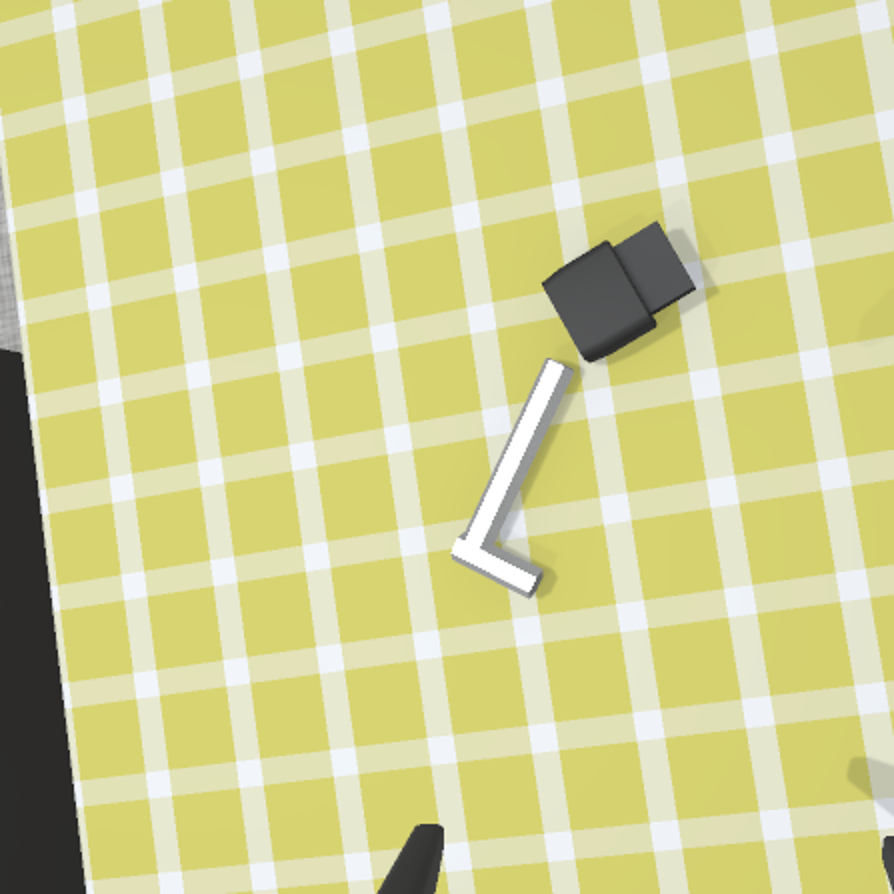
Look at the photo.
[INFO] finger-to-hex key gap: 13.6cm.
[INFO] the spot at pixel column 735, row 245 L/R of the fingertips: Right.
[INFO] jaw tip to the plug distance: 15.5cm.
